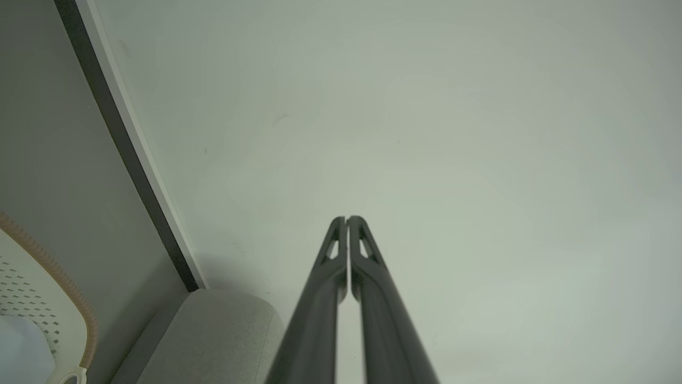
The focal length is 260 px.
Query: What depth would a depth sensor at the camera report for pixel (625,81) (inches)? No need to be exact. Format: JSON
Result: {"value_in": 17}
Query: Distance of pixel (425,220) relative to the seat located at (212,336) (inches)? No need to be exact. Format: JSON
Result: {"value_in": 21}
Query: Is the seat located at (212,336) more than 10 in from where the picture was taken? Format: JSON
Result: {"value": true}
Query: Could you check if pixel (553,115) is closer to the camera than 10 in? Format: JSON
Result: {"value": false}
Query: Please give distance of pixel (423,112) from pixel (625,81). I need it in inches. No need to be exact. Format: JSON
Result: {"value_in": 14}
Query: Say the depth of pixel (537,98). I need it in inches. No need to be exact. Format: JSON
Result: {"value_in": 18}
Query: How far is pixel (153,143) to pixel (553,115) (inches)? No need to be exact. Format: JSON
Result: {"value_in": 31}
